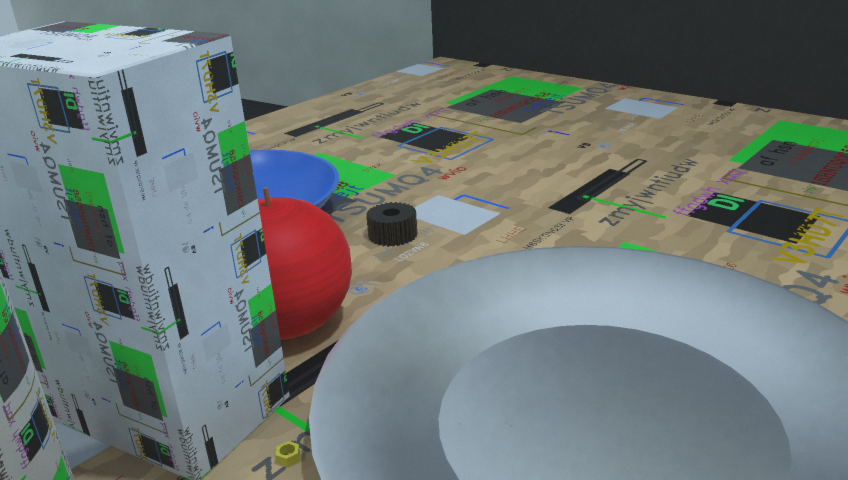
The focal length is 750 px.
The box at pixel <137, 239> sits 26.6 cm from the camera.
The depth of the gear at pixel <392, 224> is 49.8 cm.
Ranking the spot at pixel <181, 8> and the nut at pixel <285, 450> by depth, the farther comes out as the spot at pixel <181, 8>.
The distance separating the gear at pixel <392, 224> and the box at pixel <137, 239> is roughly 24.6 cm.
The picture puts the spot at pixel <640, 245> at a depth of 49.1 cm.
